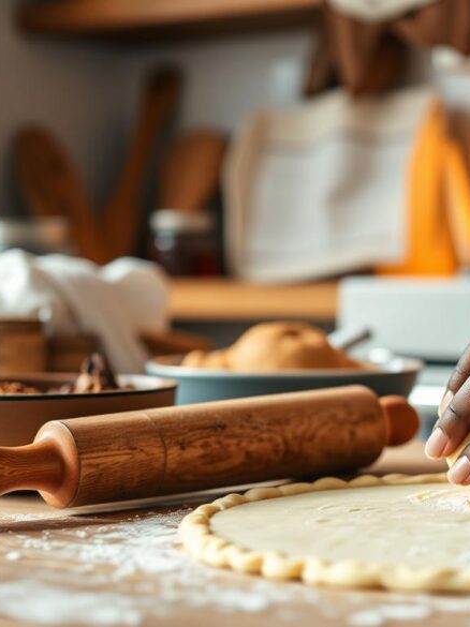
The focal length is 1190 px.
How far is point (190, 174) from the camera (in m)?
2.883
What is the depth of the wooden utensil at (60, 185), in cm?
284.6
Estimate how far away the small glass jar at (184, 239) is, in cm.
269.7
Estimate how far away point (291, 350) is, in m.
1.103
